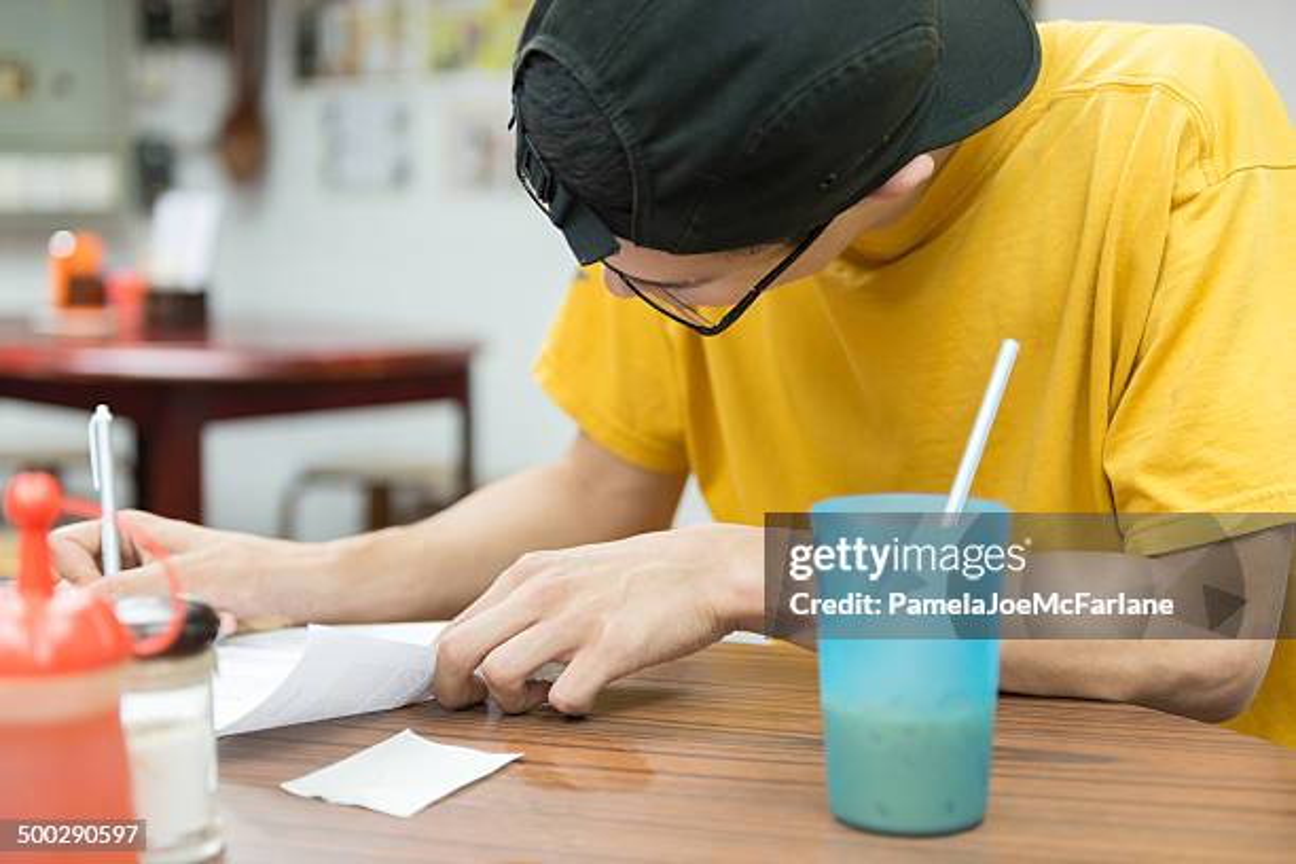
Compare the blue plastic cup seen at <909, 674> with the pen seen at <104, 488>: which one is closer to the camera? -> The blue plastic cup
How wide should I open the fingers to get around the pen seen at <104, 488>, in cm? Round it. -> About 1 cm
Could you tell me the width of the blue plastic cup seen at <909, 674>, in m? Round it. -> About 0.08 m
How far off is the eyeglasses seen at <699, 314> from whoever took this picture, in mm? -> About 1416 mm
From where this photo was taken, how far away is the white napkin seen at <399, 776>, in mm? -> About 1142 mm
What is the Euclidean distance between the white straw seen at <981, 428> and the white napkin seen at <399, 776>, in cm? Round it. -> About 32 cm
